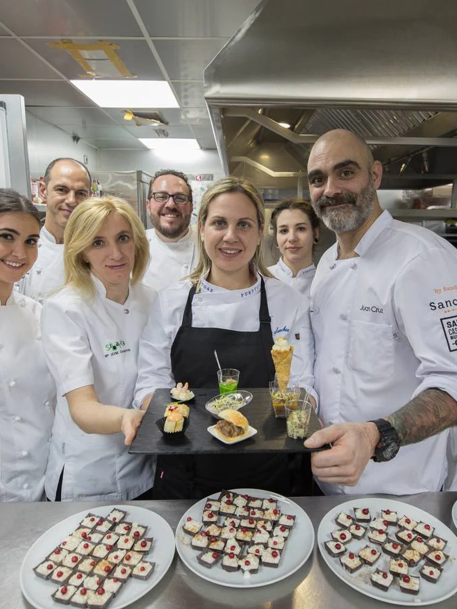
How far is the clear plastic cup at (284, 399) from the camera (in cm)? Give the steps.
Edges: (275, 380), (275, 417)
True size ≈ 12.5 cm
Size in the image = 417 - 380 = 37 px
Focal length ≈ 410 px
Depth = focal length · true size / size in the image = 410 · 12.5 / 37 = 138.5 cm
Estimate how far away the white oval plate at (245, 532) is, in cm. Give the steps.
Edges: (175, 538), (315, 538)
True size ≈ 37.6 cm
Size in the image = 315 - 175 = 140 px
Depth = focal length · true size / size in the image = 410 · 37.6 / 140 = 110.1 cm
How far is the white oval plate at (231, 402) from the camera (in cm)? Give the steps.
Edges: (206, 410), (252, 395)
True size ≈ 17.2 cm
Size in the image = √((252 - 206)² + (410 - 395)²) = 48 px
Depth = focal length · true size / size in the image = 410 · 17.2 / 48 = 146.9 cm
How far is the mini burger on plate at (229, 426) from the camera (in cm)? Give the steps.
Edges: (214, 426), (249, 426)
True size ≈ 10.8 cm
Size in the image = 249 - 214 = 35 px
Depth = focal length · true size / size in the image = 410 · 10.8 / 35 = 126.5 cm
